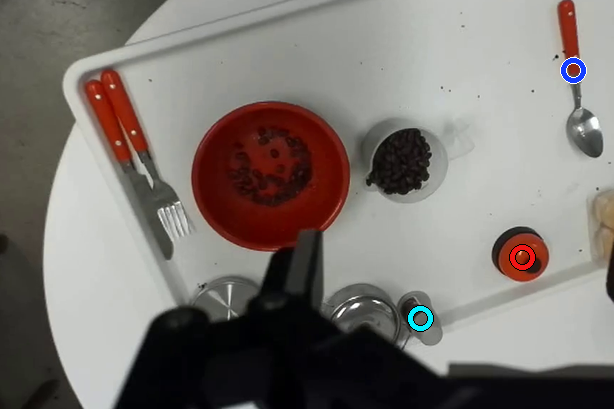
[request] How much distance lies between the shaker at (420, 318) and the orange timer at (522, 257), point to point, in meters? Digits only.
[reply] 0.148
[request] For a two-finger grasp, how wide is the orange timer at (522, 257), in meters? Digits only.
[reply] 0.069
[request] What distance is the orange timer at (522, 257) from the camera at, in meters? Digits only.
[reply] 0.654
